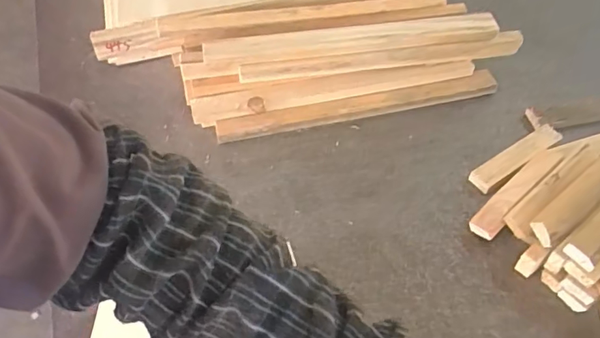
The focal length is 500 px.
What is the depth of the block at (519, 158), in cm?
71.4
